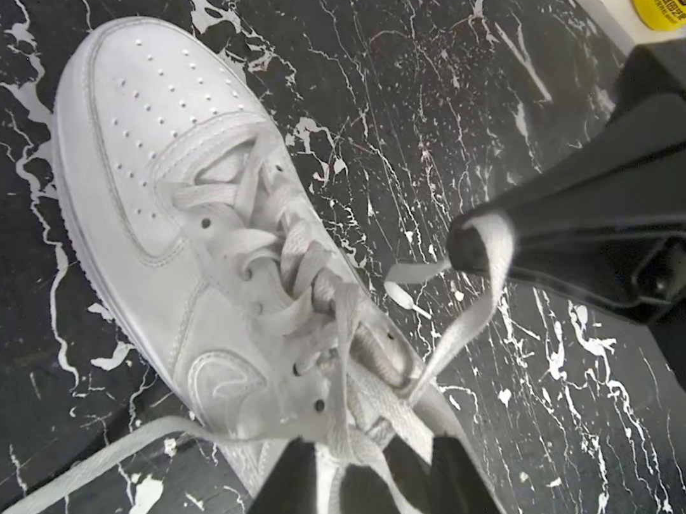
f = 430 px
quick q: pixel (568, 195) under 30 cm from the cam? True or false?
True.
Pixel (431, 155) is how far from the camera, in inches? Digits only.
11.7
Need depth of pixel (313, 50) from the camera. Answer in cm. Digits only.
27.0
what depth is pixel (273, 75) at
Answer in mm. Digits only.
257
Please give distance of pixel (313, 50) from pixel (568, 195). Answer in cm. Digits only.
20.4
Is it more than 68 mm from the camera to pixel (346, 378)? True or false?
True.
